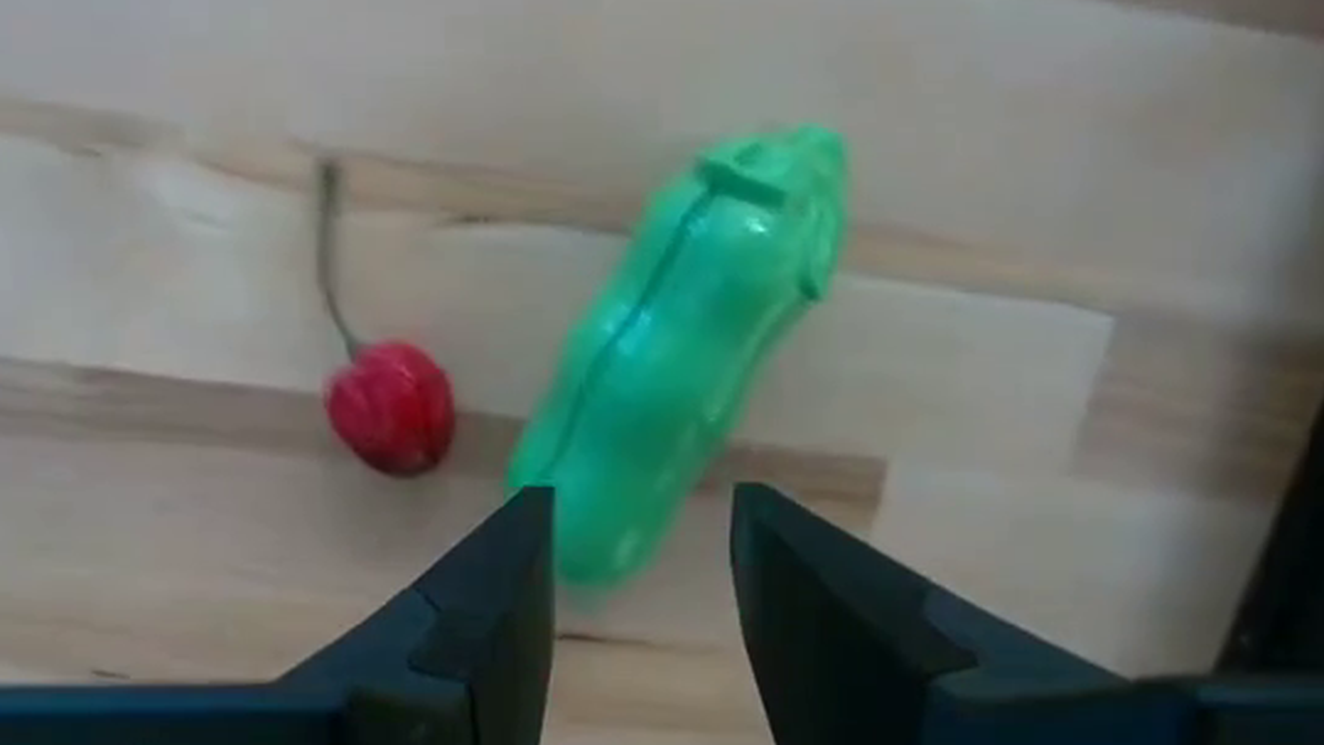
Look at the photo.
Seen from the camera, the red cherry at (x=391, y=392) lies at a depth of 14 cm.
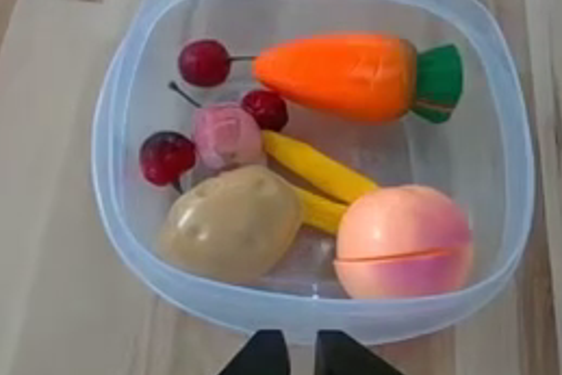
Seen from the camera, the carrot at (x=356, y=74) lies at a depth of 30 cm.
